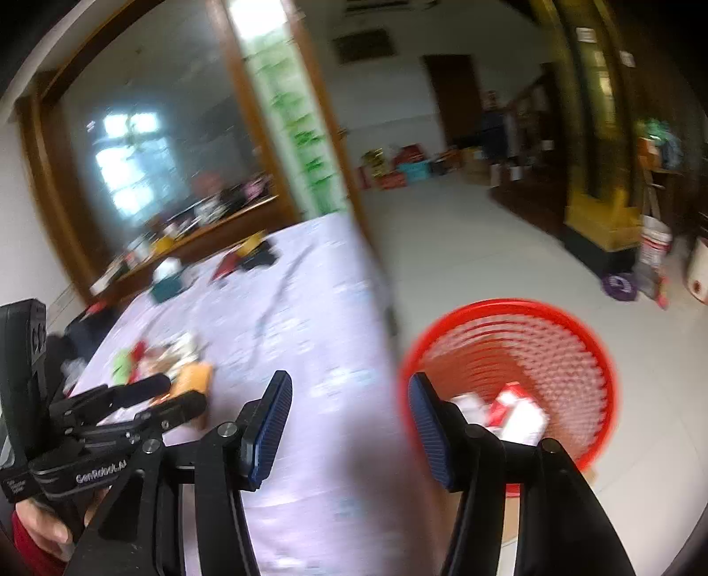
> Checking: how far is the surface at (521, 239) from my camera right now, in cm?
~175.7 centimeters.
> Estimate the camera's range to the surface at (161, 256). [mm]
~955 millimeters.
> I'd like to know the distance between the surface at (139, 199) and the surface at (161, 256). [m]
~0.398 meters.
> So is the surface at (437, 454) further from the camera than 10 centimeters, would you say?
No.
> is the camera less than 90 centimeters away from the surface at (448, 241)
No.
